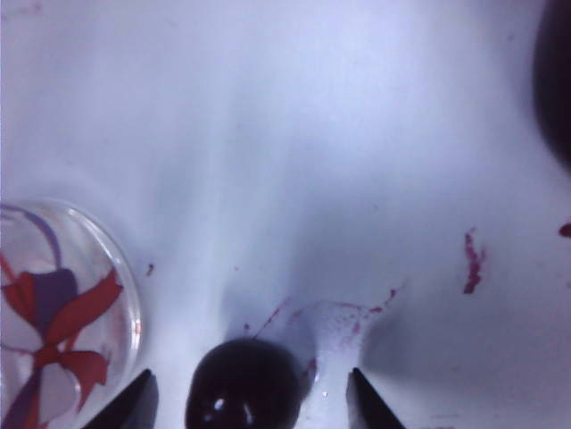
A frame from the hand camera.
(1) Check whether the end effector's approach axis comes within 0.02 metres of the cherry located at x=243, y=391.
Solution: Yes
